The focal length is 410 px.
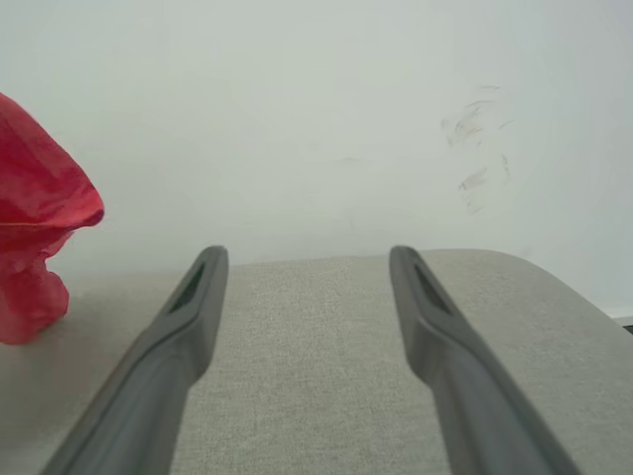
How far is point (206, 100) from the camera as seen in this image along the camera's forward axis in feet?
1.849

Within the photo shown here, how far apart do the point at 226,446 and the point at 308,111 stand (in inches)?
18.24

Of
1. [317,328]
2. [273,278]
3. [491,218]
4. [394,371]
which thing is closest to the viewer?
[394,371]

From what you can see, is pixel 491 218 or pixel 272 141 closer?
pixel 272 141

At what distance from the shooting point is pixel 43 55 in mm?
517

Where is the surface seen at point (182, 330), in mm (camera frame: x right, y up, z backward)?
(-27, -19, -82)

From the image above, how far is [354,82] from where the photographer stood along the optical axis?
0.577m

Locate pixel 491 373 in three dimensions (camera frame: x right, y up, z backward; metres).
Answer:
(0.030, -0.023, -0.070)

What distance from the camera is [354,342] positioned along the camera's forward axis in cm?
32.8

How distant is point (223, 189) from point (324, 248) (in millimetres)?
189

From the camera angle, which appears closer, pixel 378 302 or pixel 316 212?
pixel 378 302

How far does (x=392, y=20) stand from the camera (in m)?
0.551

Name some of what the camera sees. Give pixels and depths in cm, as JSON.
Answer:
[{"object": "pale wall", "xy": [356, 62], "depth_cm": 56.7}]

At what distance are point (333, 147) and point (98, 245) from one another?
1.312 feet

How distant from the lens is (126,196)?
60.4 cm

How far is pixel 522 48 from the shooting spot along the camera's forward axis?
584 millimetres

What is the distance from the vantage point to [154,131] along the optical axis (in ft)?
1.876

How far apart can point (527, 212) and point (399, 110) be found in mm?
290
